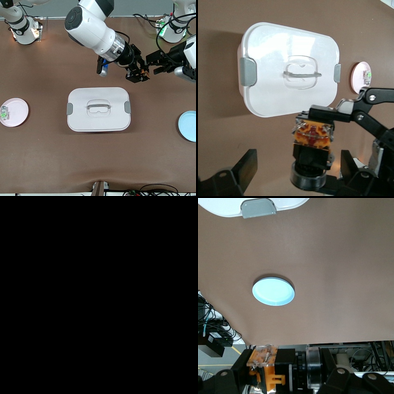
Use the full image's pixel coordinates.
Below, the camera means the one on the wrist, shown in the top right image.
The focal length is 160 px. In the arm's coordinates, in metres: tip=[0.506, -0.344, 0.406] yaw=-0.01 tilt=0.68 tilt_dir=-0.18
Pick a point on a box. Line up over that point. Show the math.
Box: pixel (289, 79)
Where the gripper would land: (298, 159)
Offset right in the picture ≈ 0.153 m (measured in the arm's xy plane; from this camera angle, the point appears left of the landing spot)
Offset up in the picture ≈ 0.064 m
Picture right, in the arm's axes = (cos(yaw), sin(yaw)) = (cos(-0.01), sin(-0.01)) = (1.000, -0.010)
Picture up, in the arm's axes = (-sin(yaw), cos(yaw)) = (0.010, 1.000)
Move = offset right × picture right + offset up × picture up = 0.153 × (1.000, -0.010) + 0.064 × (0.010, 1.000) = (0.154, 0.062) m
Goal = tip + move = (0.506, -0.344) + (0.154, 0.062) = (0.660, -0.282) m
Distance to move = √(0.154² + 0.062²) = 0.166 m
Lined up before moving (within 0.02 m)? 0.166 ≥ 0.02, so no
